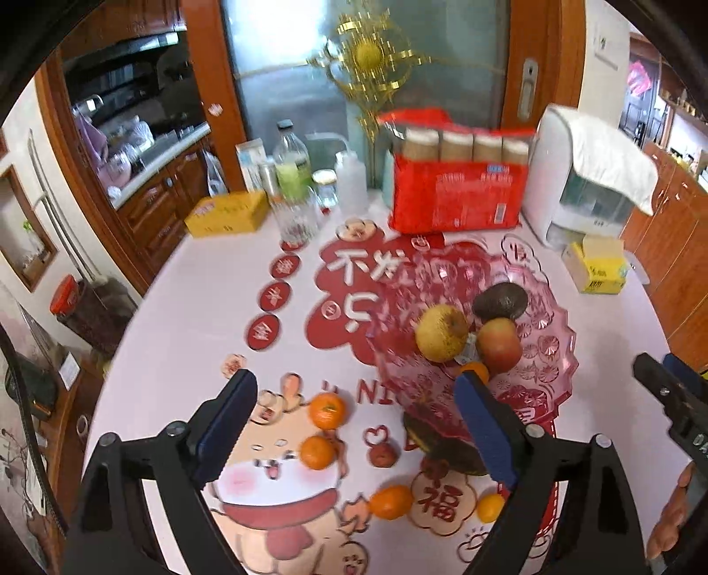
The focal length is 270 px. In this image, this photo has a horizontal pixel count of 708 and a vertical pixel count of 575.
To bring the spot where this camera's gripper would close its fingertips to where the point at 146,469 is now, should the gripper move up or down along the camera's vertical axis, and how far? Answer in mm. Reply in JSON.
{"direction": "down", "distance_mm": 20}

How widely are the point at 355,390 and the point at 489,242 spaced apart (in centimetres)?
38.1

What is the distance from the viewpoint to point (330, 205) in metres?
0.568

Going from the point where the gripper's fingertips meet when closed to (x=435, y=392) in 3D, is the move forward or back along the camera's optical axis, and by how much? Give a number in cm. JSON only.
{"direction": "forward", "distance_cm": 15.5}

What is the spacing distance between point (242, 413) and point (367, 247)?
420 mm

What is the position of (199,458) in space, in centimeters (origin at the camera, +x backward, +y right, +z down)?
(-6.1, -4.5, 4.7)

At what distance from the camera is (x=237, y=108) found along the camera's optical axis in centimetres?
47.0

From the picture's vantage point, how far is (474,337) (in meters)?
0.351

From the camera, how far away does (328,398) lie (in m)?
0.285

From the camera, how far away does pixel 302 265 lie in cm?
46.5

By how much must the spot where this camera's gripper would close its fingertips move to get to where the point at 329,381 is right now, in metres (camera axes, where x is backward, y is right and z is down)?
(-0.202, -0.028, 0.069)

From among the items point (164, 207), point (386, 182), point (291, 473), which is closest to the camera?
point (291, 473)

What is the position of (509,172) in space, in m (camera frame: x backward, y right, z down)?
(-0.397, 0.287, -0.233)

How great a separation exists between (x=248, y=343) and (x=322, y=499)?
237 millimetres

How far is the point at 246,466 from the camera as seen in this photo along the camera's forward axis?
10.40 inches

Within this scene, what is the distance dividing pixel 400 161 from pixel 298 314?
29.5 centimetres

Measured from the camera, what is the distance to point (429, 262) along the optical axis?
369 mm

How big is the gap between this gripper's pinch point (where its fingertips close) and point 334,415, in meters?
0.170

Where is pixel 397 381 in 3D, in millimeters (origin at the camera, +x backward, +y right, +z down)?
(-261, 45, 81)

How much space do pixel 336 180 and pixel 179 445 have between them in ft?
1.799

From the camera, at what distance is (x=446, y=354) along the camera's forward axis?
29.6cm

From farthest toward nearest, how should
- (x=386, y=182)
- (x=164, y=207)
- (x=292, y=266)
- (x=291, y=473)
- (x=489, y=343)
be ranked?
(x=164, y=207)
(x=386, y=182)
(x=292, y=266)
(x=489, y=343)
(x=291, y=473)

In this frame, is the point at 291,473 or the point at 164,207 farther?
the point at 164,207

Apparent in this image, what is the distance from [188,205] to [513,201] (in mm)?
1660

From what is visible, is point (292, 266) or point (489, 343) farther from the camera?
point (292, 266)

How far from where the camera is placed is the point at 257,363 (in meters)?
0.352
